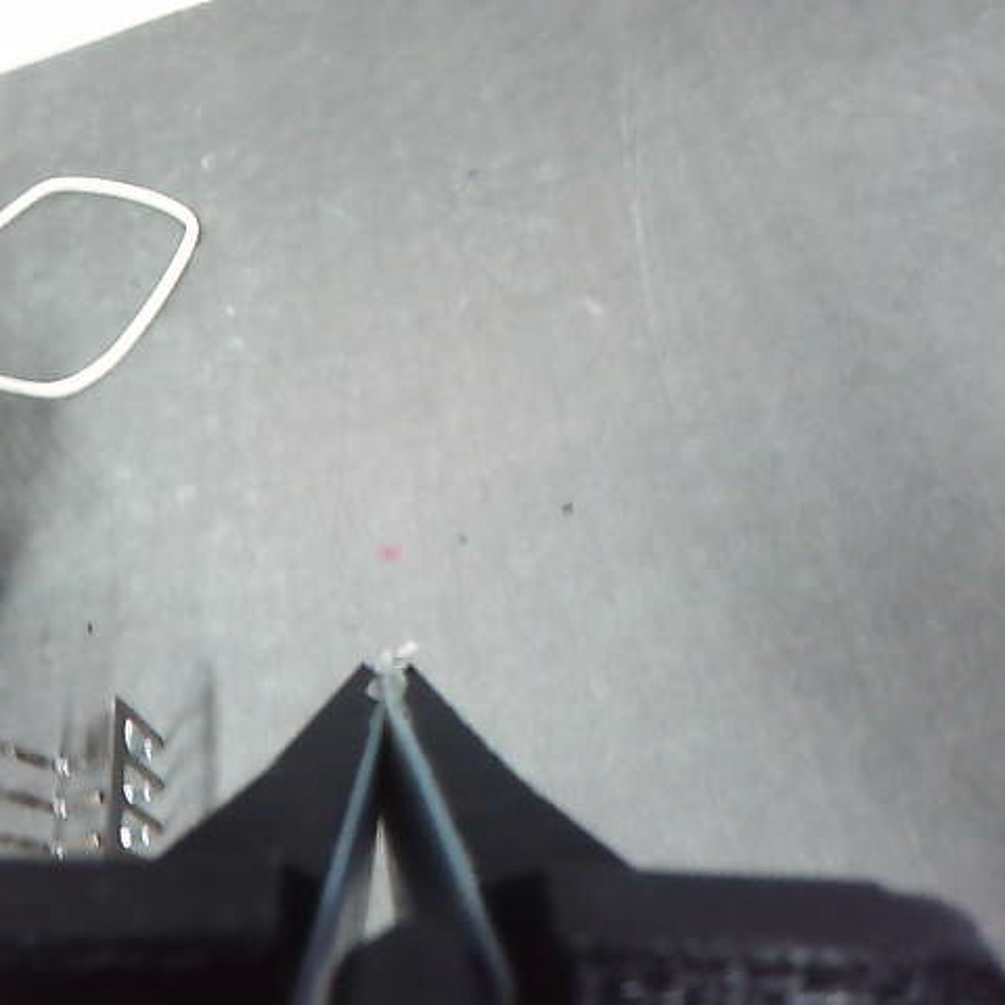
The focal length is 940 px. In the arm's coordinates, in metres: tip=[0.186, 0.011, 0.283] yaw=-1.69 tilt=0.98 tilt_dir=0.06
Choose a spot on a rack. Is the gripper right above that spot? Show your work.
Rack: at (80, 788)
Going straight down, the gripper lands at: (579, 960)
Gap right in the picture ≈ -0.220 m
Gap up in the picture ≈ 0.075 m
Picture right, in the arm's axes = (cos(yaw), sin(yaw)) = (cos(-1.69), sin(-1.69)) = (-0.119, -0.993)
Picture up, in the arm's axes = (-sin(yaw), cos(yaw)) = (0.993, -0.119)
Move = gap right × picture right + gap up × picture up = -0.220 × (-0.119, -0.993) + 0.075 × (0.993, -0.119) = (0.101, 0.210) m
Target = tip + move = (0.186, 0.011) + (0.101, 0.210) = (0.287, 0.221) m
Distance to move = √(0.101² + 0.210²) = 0.233 m
Lined up (within 0.02 m)? 0.233 ≥ 0.02, so no
